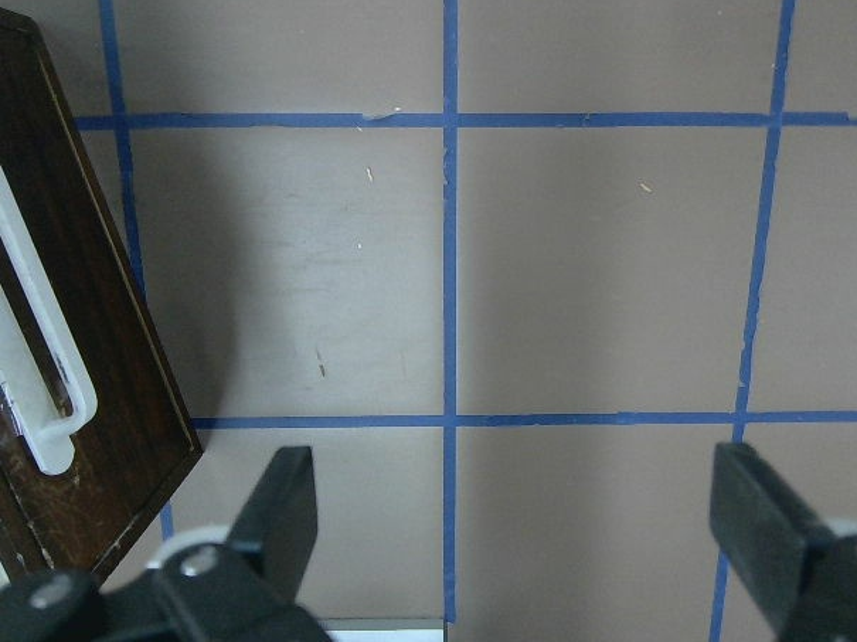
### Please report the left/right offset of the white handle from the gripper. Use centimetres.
24.2 left

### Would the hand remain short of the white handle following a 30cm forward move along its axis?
No.

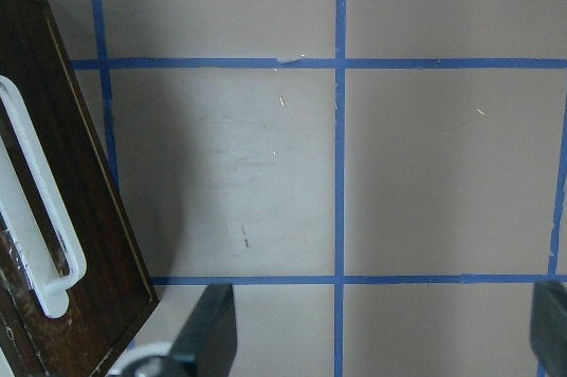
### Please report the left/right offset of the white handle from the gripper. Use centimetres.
23.9 left

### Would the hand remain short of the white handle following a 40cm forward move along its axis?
No.

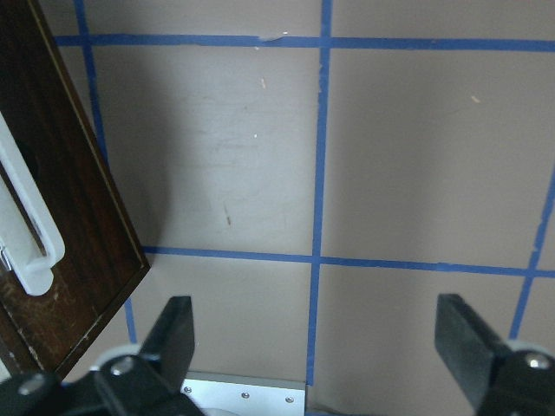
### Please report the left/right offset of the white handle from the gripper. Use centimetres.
21.4 left

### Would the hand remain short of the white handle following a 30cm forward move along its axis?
No.

